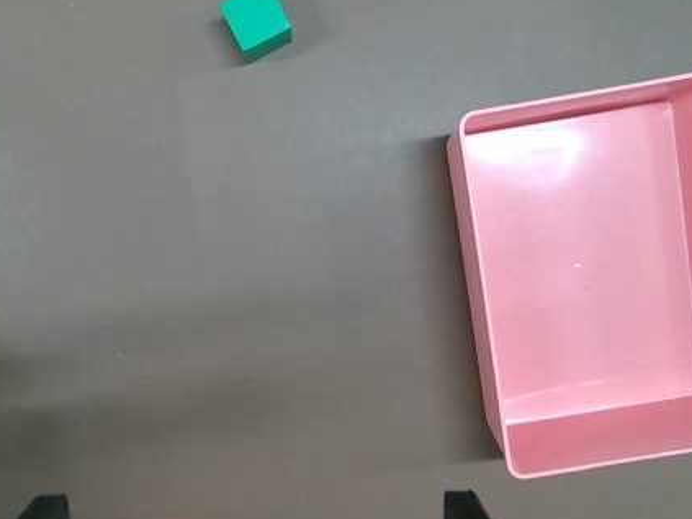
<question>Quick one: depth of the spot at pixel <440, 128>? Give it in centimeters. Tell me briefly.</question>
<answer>That's 63.0 cm.</answer>
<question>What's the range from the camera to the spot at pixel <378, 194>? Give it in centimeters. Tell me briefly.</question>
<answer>Estimated at 63.3 cm.</answer>
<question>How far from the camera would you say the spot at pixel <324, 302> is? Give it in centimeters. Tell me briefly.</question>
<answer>The spot at pixel <324, 302> sits about 64.0 cm away.</answer>
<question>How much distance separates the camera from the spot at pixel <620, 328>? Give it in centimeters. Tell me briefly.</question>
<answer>65.6 cm from the camera.</answer>
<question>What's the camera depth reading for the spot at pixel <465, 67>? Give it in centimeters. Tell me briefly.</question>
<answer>62.6 cm or so.</answer>
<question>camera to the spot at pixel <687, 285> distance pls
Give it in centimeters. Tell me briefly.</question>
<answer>The depth is 65.5 cm.</answer>
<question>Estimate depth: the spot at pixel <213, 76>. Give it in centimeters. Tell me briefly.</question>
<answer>Its depth is about 61.5 cm.</answer>
